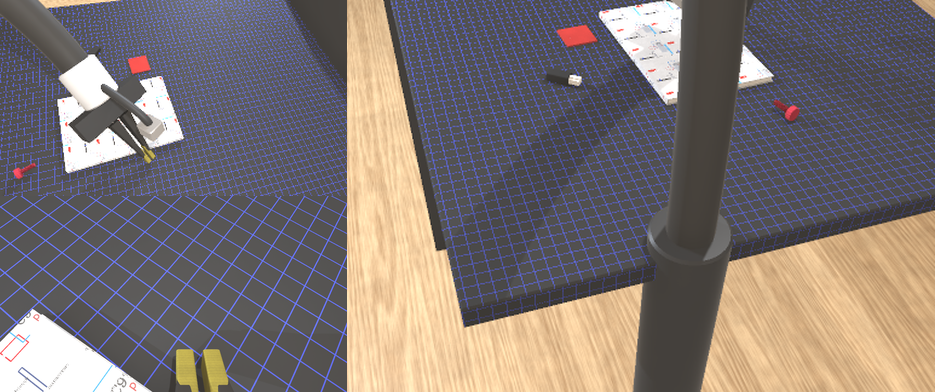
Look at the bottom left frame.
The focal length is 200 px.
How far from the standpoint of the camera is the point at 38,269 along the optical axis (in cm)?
11.5

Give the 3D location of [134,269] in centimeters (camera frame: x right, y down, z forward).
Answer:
(-2.3, -1.5, 11.9)

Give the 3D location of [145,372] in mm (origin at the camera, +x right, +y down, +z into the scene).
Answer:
(-14, 38, 97)

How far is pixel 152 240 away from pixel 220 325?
6.6cm

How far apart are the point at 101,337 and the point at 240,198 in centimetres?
13.2

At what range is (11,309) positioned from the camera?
0.106 m

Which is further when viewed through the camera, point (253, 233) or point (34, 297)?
point (253, 233)

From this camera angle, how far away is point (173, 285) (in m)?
0.116

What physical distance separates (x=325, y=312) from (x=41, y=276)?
0.532 ft

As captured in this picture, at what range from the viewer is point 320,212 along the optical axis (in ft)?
0.477

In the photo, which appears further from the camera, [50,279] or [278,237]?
[278,237]

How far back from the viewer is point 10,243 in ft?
0.397

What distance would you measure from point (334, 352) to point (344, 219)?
0.326ft

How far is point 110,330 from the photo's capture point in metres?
0.104

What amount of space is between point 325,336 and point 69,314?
13.7 centimetres

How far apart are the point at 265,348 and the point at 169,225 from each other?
3.67 inches

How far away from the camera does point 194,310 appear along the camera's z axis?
11.1 centimetres

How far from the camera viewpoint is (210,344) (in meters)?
0.104

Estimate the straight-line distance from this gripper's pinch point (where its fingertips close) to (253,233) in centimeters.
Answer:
9.1

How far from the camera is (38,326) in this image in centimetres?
9.4

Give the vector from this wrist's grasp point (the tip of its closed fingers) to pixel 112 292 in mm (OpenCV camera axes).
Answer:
(-45, -31, 17)

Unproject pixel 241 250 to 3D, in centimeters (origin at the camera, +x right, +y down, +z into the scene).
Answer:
(4.3, -2.7, 12.8)

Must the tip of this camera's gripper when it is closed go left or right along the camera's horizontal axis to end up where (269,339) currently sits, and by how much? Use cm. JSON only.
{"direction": "right", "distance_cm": 3.9}
